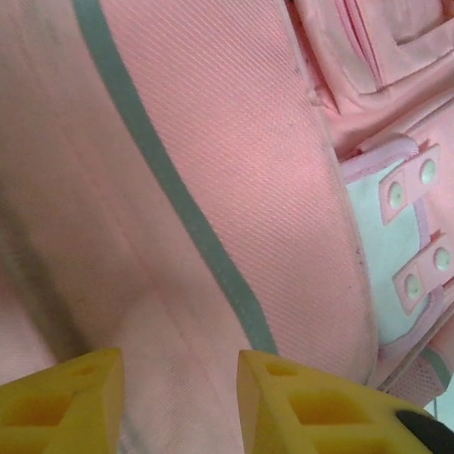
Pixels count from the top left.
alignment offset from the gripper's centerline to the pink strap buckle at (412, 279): 13.8 cm to the right, then 5.9 cm down
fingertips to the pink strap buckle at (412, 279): 19.5 cm
